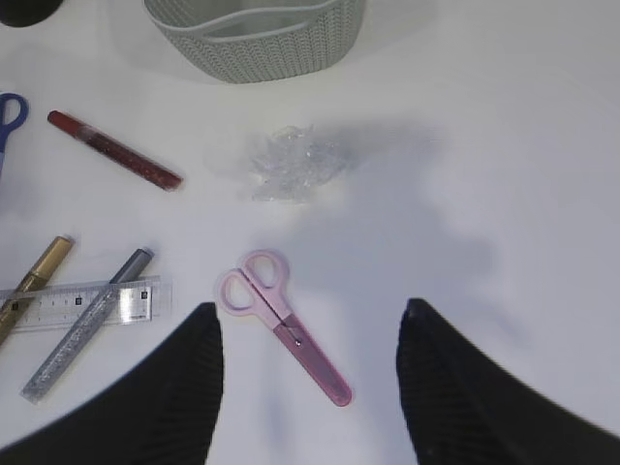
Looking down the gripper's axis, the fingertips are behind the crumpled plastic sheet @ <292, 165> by 25.3 centimeters.
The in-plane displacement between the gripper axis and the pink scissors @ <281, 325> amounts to 1.5 centimeters to the left and 13.7 centimeters down.
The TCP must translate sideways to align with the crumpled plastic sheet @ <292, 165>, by 0.7 centimeters to the left.
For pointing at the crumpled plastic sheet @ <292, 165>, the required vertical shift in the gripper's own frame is down.
